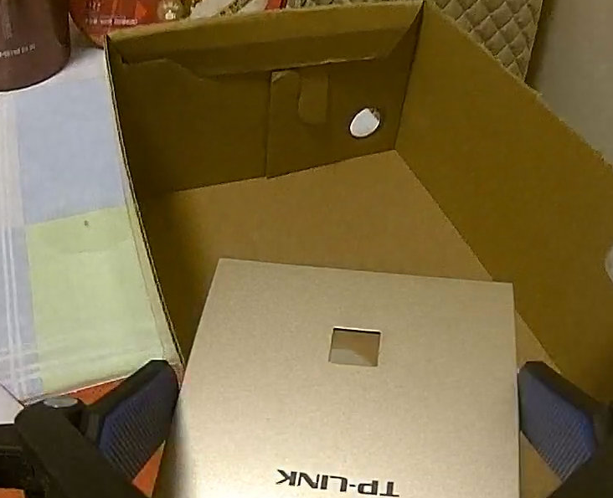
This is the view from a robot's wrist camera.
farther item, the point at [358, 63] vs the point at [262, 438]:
the point at [358, 63]
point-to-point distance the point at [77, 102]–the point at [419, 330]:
431 millimeters
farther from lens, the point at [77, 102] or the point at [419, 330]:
the point at [77, 102]
